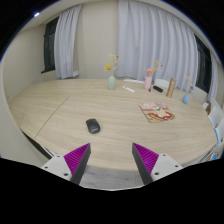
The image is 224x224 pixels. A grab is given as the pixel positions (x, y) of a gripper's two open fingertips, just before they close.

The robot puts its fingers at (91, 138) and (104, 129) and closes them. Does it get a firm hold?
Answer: No

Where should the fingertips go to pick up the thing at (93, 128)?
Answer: [[85, 128], [100, 124]]

